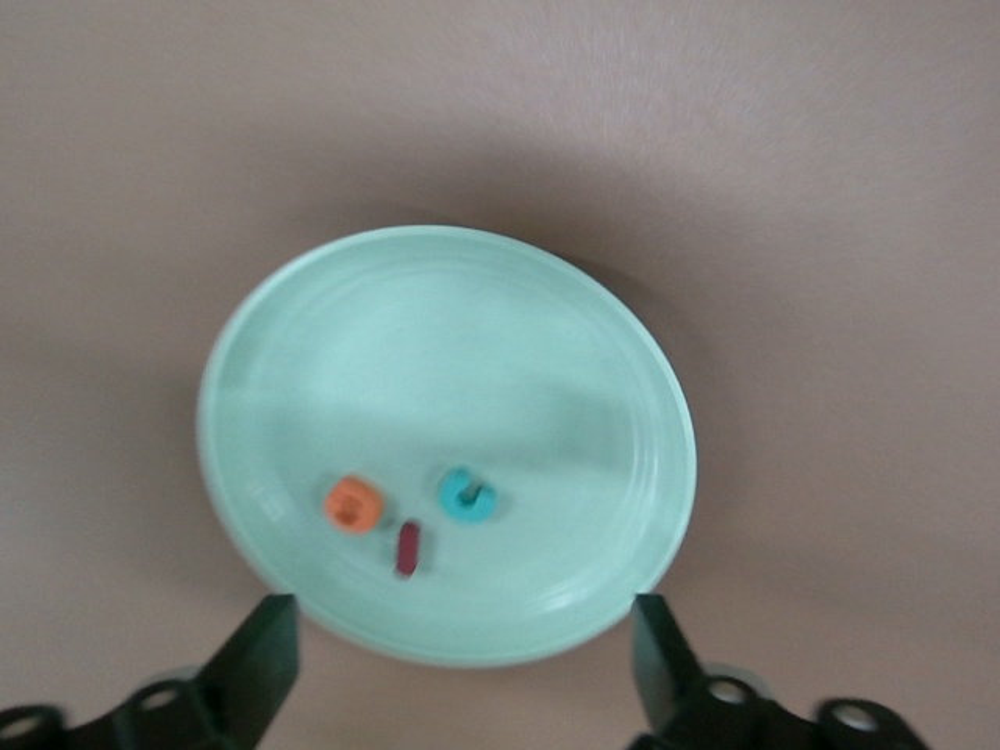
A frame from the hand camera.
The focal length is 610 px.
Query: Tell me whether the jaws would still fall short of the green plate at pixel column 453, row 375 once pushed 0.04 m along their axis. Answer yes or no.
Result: yes
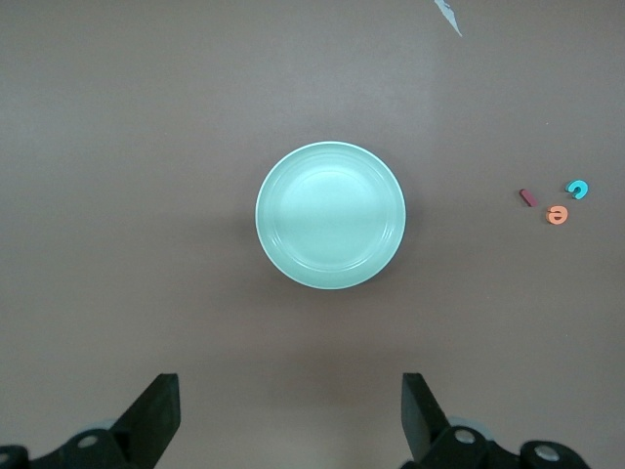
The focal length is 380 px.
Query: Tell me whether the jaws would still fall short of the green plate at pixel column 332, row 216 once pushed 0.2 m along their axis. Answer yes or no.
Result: yes
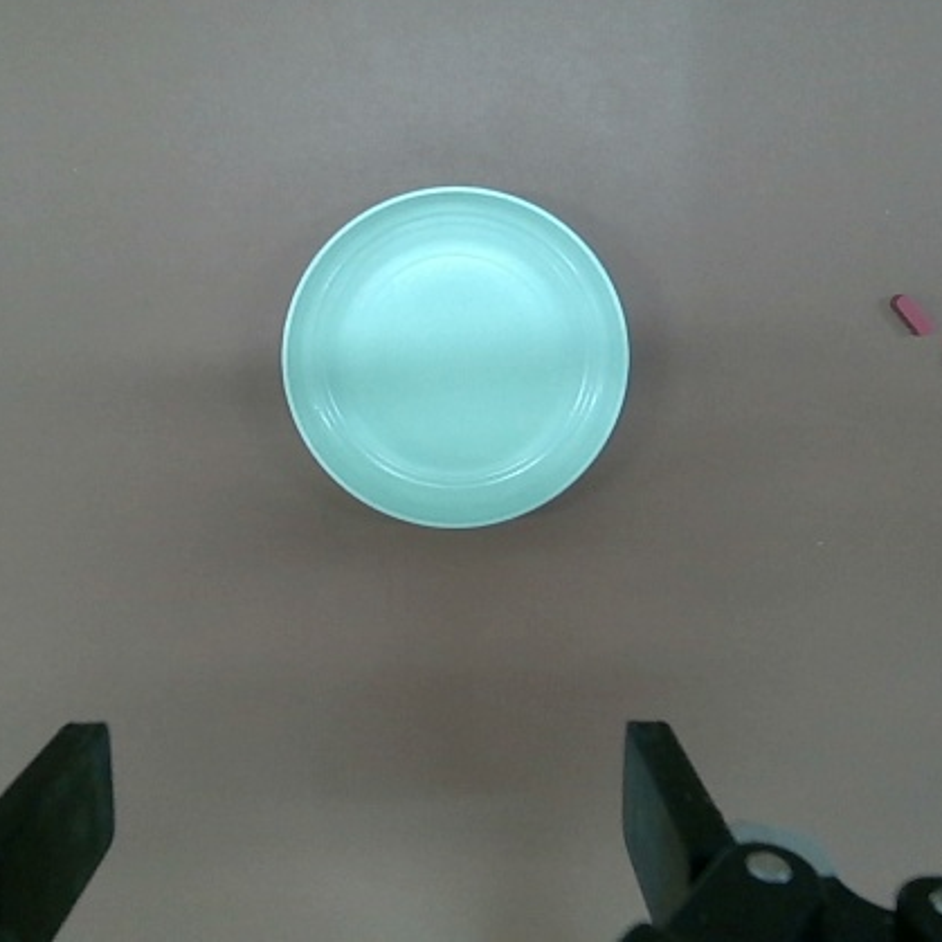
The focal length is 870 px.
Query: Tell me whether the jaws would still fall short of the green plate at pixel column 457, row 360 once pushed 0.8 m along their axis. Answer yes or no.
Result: no
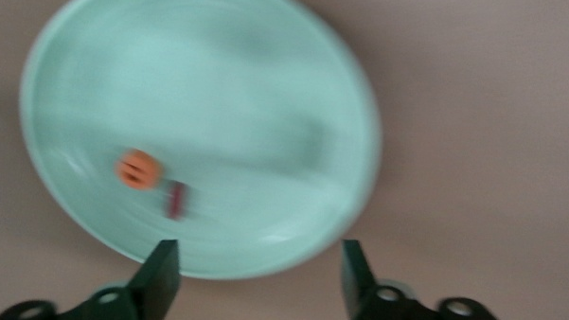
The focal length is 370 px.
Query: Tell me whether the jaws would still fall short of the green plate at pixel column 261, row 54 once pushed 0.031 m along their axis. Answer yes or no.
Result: yes
